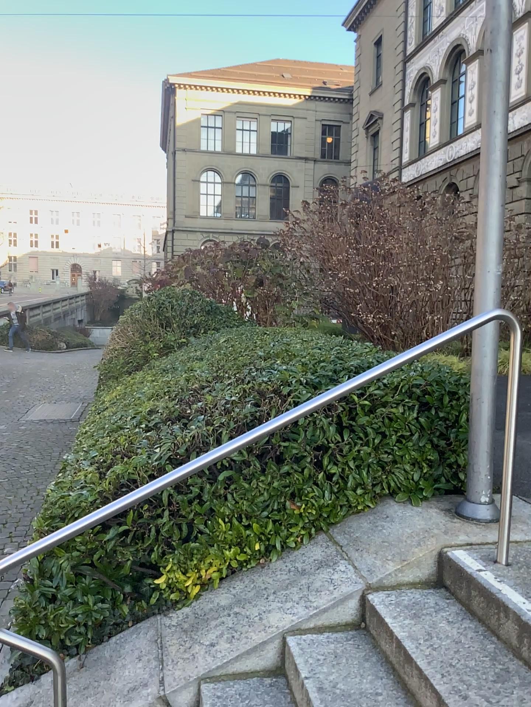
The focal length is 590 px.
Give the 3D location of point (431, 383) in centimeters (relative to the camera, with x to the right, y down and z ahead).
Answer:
(90, 21, 315)

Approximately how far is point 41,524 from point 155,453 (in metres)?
0.66

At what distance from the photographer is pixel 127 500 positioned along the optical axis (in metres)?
2.03

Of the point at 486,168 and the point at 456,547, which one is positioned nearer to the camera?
the point at 456,547

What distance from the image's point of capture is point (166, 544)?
3.06 meters

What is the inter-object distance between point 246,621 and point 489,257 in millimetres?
1919

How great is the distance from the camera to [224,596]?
2.70 m

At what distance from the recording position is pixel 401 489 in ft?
9.83

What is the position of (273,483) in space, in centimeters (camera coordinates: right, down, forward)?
(5, 68, 288)

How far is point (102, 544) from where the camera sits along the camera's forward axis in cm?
289

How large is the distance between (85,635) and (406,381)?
2.02 metres

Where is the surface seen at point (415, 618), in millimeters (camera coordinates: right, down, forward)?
(540, 980, 2105)

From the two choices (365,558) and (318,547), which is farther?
(318,547)

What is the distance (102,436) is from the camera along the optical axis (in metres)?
3.68

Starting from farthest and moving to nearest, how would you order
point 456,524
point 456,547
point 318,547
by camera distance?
point 318,547 > point 456,524 > point 456,547

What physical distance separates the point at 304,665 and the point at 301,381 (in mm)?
1647

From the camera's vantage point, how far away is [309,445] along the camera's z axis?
2.94 meters

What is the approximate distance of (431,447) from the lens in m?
3.15

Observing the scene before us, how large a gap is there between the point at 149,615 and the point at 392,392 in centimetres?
167

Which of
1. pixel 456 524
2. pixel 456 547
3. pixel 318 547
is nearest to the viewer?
pixel 456 547

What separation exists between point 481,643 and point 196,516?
1412 mm

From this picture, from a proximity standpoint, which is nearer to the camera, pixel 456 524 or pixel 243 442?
pixel 243 442

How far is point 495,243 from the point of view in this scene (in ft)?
8.71
